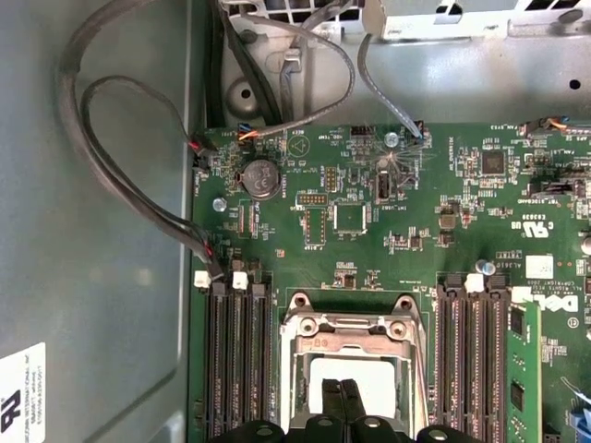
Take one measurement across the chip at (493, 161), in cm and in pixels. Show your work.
Real size ~ 1.2 cm
Opposite edges: (493, 150), (493, 173)
Apparent size = 173 - 150 = 23 px
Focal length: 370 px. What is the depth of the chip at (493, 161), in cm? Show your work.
Distance = focal length * real size / apparent size = 370 * 1.2 / 23 = 19.3 cm
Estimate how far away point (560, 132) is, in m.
0.173
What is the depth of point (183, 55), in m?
0.186
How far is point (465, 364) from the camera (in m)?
0.181
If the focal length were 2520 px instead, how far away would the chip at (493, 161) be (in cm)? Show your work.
Distance = focal length * real size / apparent size = 2520 * 1.2 / 23 = 131.5 cm
